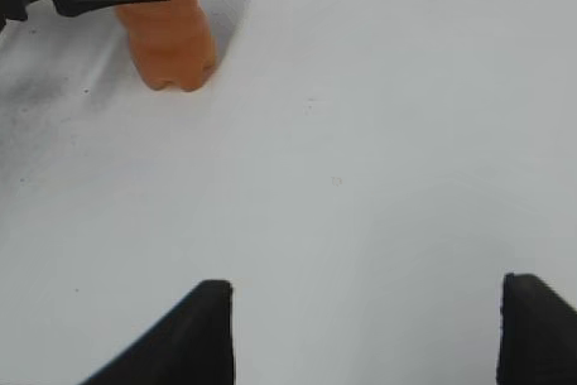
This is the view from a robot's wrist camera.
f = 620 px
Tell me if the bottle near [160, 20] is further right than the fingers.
No.
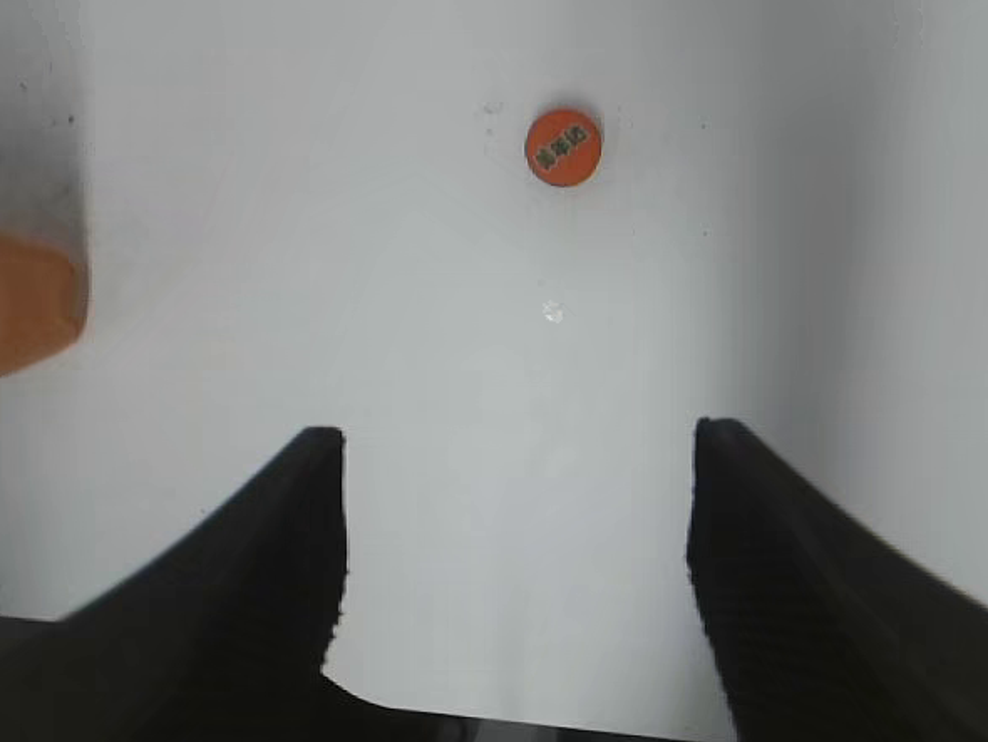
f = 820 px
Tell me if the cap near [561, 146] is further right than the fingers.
Yes.
